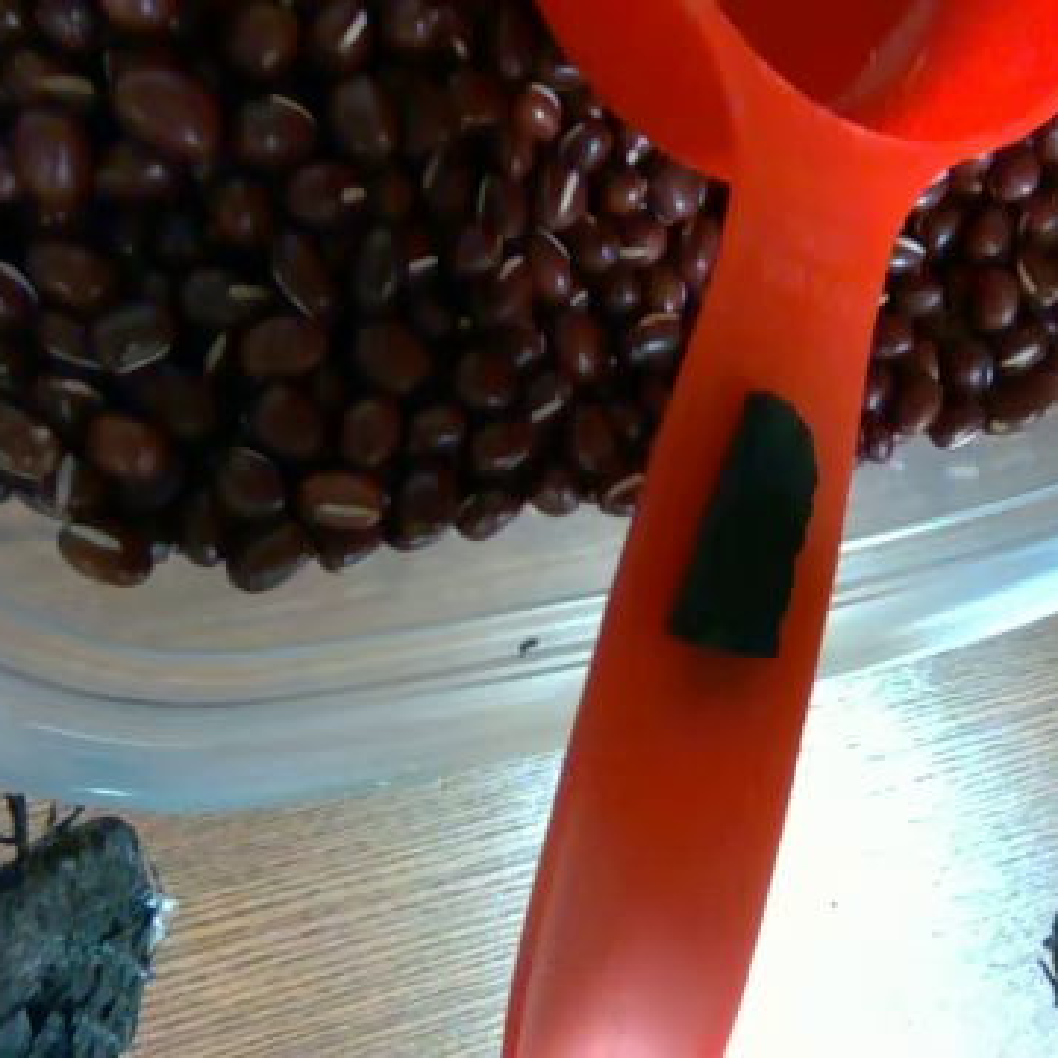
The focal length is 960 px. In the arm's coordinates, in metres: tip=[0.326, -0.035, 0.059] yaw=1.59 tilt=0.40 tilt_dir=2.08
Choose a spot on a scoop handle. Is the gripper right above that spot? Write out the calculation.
Scoop handle: pixel (689, 730)
Going straight down, the gripper lands at: (615, 877)
Error right in the picture ≈ -0.002 m
Error up in the picture ≈ 0.025 m
Picture right, in the arm's axes = (cos(yaw), sin(yaw)) = (cos(1.59), sin(1.59)) = (-0.019, 1.000)
Picture up, in the arm's axes = (-sin(yaw), cos(yaw)) = (-1.000, -0.019)
Move = error right * picture right + error up * picture up = -0.002 * (-0.019, 1.000) + 0.025 * (-1.000, -0.019) = (-0.025, -0.002) m
Target = tip + move = (0.326, -0.035) + (-0.025, -0.002) = (0.301, -0.037) m
Distance to move = sqrt((-0.025)^2 + (-0.002)^2) = 0.025 m
Lined up (within 0.02 m)? 0.025 >= 0.02, so no
